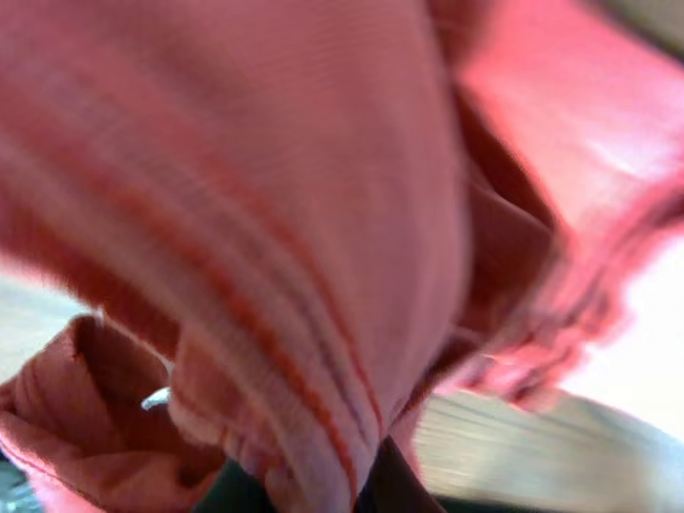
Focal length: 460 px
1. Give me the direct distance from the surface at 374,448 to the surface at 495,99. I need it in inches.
6.1 inches
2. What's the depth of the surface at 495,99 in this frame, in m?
0.182 meters
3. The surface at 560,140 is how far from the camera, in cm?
19.8 centimeters
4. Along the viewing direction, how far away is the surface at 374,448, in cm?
7.0 centimeters
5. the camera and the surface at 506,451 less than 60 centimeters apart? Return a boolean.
true
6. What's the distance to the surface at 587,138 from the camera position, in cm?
19.9 centimeters
